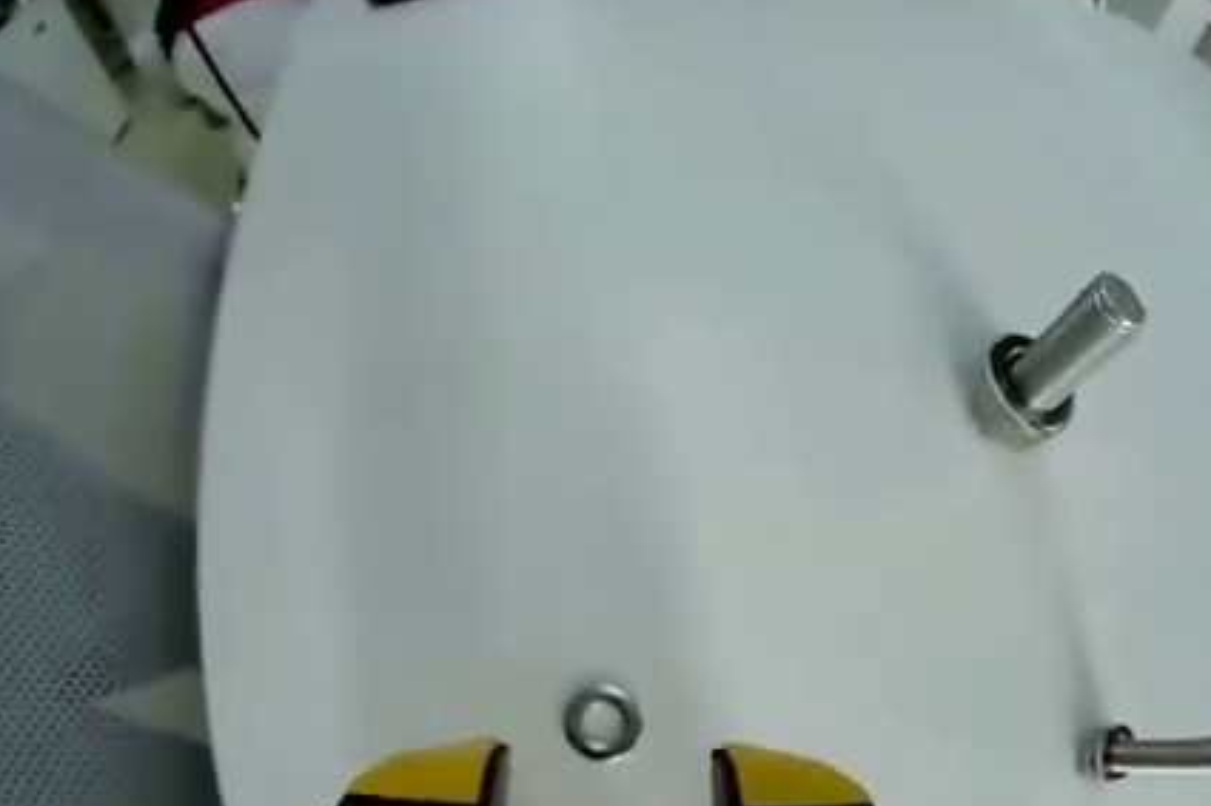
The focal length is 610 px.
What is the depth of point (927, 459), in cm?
15.6
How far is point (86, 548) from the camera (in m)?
0.148
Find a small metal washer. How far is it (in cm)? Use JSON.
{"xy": [591, 702], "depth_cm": 14.1}
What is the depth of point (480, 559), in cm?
15.5
